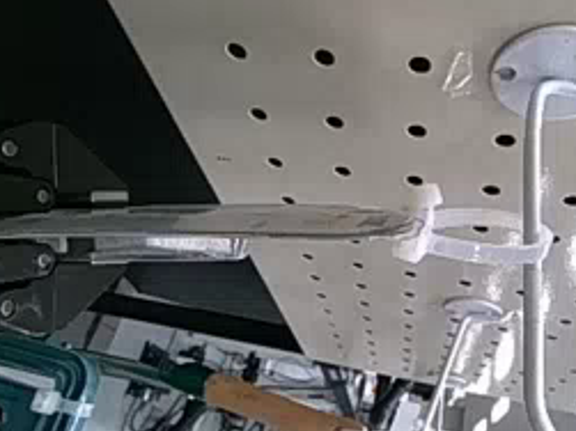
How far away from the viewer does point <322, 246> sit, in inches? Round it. Around 11 in.
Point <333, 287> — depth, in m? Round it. 0.32 m, roughly.
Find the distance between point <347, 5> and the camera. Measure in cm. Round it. Roughly 14 cm.
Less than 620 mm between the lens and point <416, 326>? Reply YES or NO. YES
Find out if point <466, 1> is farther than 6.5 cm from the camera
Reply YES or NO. YES
